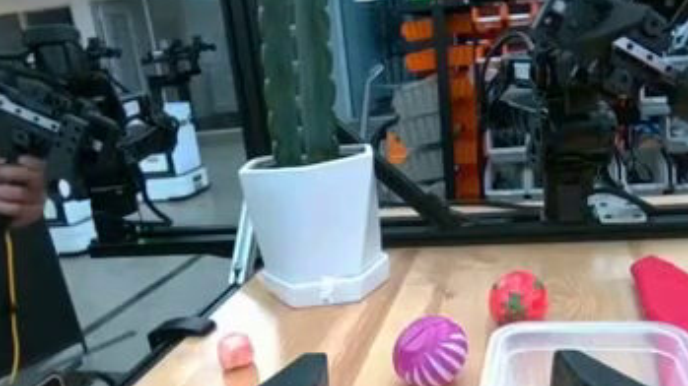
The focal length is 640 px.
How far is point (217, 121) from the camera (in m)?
4.966
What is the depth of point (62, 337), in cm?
266.9
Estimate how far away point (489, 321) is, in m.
0.559
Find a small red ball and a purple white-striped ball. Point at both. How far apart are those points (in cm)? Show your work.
Small red ball: at (517, 294), depth ≈ 51.0 cm
Purple white-striped ball: at (428, 353), depth ≈ 44.3 cm
Offset across the image ≈ 8.6 cm
Depth offset = 51.0 - 44.3 = 6.7 cm
Distance = √(offset across the image² + depth offset²) = √(8.6² + 6.7²) = 10.9 cm
